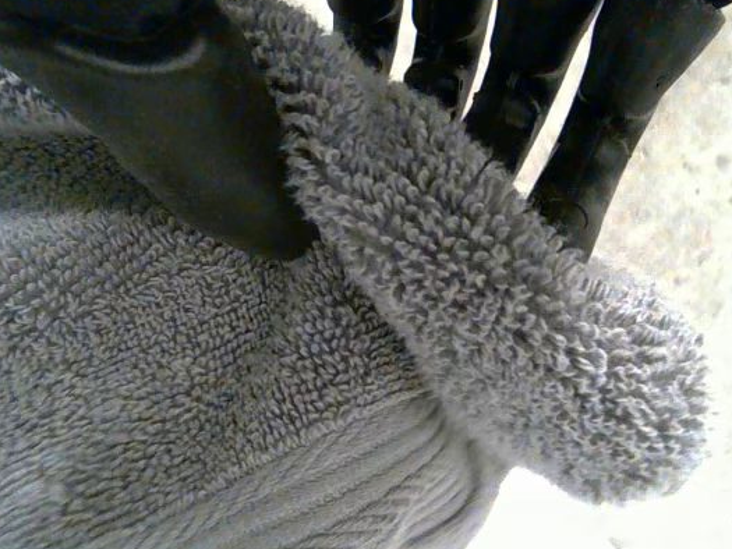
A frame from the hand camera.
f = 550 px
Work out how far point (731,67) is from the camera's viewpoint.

0.524 m

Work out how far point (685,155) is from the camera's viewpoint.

0.542 m

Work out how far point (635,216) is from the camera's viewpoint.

0.565 m

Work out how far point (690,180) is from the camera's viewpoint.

0.538 m

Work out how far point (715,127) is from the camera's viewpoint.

0.529 m

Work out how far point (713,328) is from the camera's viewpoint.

0.522 m

